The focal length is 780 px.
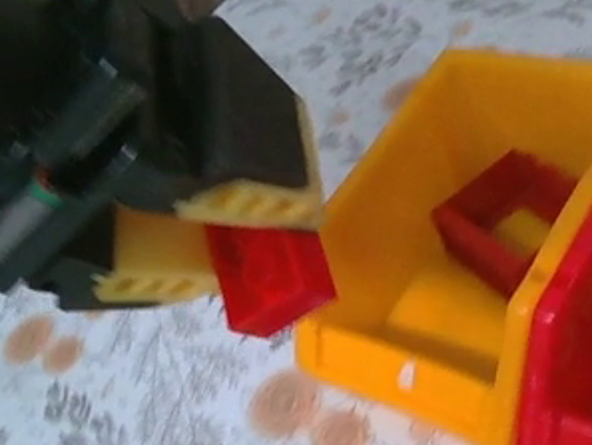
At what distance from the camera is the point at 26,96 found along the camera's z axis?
0.189 metres

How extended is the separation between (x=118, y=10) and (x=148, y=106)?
0.87 inches

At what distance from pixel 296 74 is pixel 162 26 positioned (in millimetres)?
419

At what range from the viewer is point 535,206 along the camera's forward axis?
0.415 m

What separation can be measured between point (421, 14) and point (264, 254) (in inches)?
15.60

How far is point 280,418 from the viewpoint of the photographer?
0.397 m

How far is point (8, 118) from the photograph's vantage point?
0.187 meters

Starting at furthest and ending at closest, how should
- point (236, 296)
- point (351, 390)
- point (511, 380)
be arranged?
1. point (351, 390)
2. point (511, 380)
3. point (236, 296)

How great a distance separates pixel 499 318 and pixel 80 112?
258mm

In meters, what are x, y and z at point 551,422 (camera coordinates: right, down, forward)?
(0.096, 0.075, 0.282)

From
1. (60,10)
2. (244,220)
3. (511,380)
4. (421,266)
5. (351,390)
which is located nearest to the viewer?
(60,10)

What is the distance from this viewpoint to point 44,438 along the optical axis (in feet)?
1.510

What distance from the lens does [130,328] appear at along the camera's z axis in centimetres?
49.4

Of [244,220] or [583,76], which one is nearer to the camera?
[244,220]

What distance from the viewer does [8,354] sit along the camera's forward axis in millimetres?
529

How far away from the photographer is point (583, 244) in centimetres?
29.2

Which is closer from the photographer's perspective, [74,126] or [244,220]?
[74,126]

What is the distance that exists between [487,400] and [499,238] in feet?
0.432

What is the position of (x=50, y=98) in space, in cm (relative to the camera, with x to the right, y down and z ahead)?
(-5.7, -2.8, 19.0)

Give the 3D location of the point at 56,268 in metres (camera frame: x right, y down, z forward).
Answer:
(-0.065, 0.013, 0.219)

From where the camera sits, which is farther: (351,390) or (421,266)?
(421,266)

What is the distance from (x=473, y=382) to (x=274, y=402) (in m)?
0.132

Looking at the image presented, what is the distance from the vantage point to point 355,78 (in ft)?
1.894
